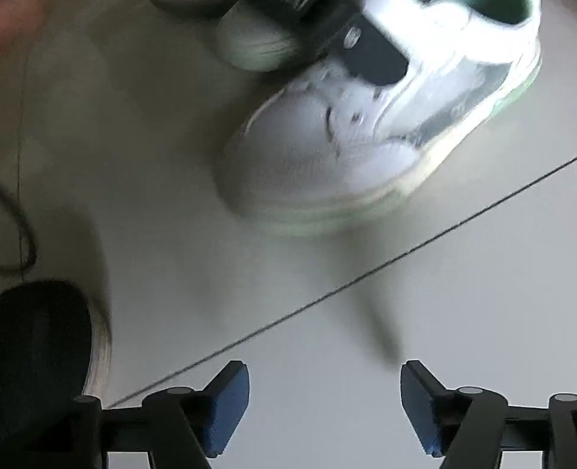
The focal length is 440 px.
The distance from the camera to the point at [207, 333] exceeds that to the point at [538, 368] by 5.6 centimetres.
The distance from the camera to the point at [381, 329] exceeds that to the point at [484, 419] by 12.1 centimetres.
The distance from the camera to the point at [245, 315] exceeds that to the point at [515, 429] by 14.4 centimetres.
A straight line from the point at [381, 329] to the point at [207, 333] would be 9.0 centimetres long.
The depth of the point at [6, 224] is 32.4 centimetres.
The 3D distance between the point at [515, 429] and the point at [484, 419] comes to 0.9 centimetres.
